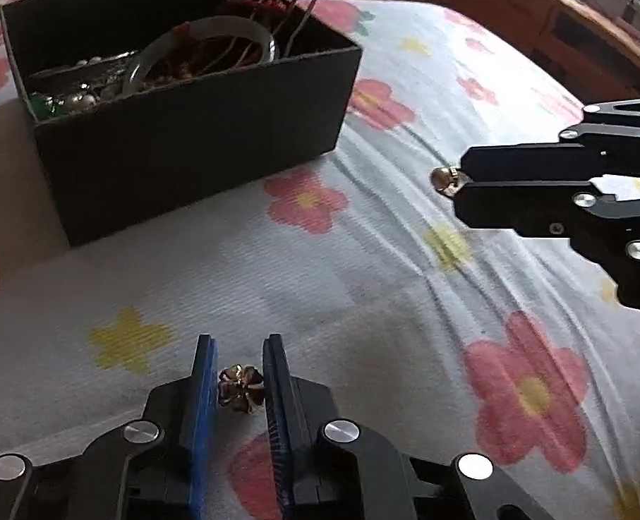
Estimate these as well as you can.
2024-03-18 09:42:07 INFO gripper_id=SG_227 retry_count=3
Give me the range from the camera to the box at (185, 128). (Unit: millimeters) Roughly is fine. Say it as you would aloud.
Answer:
One hundred thirty-two millimetres
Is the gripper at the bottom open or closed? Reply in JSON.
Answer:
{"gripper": "open"}
Determine the distance from the box at (185, 128) to the spot at (519, 139). (Unit: millimeters) Roughly is fine. Say it as you would aloud.
Answer:
Two hundred twenty-three millimetres
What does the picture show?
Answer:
Two black grippers are at work over a white flower-print cloth, each by a small shiny ornament, with a dark box of jewelry-like items nearby.
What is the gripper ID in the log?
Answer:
SG_227
how far away is the bedspread at (30, 325) from the camera in this shot
(Unit: millimeters) Roughly is fine. Say it as you would aloud.
Answer:
One hundred eighteen millimetres
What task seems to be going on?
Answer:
Small jewelry-like pieces seem to be getting picked up or set down near a box.
What's the range from the camera to the spot at (293, 158)? (Unit: millimeters) Roughly is fine. Say it as you would aloud.
Answer:
One hundred eighty-five millimetres
